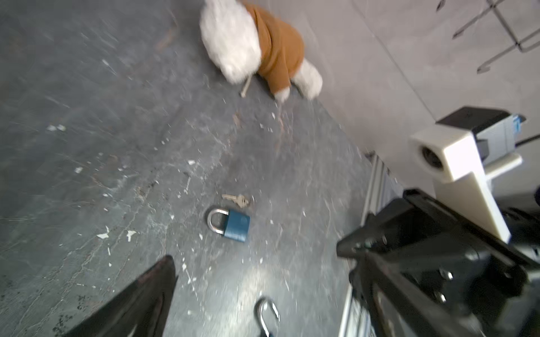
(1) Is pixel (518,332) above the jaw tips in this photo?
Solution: No.
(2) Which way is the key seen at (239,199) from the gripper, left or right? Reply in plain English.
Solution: Pretty sure it's left.
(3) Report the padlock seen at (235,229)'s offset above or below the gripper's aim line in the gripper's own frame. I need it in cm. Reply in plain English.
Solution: The gripper should go 12.1 cm down.
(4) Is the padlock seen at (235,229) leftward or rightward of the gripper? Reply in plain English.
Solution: Left, judging by the image.
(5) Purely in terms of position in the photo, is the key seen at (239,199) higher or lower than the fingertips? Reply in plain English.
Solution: The key seen at (239,199) is higher in the photo.
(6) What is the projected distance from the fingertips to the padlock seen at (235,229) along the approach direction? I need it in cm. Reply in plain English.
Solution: Estimated 14.2 cm.
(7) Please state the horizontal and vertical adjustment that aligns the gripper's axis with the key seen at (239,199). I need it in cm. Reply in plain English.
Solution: You'd move 4.7 cm left and 10.4 cm down.
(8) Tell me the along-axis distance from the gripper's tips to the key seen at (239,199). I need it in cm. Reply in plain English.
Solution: Approx. 18.7 cm.
